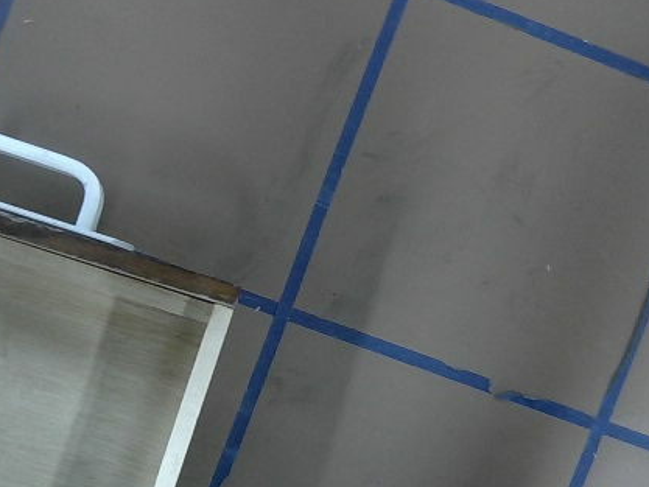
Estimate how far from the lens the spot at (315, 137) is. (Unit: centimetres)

49.1 cm

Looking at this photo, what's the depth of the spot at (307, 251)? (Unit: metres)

0.491 m

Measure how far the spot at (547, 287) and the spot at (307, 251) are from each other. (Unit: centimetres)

16.9 cm

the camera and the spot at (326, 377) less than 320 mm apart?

No

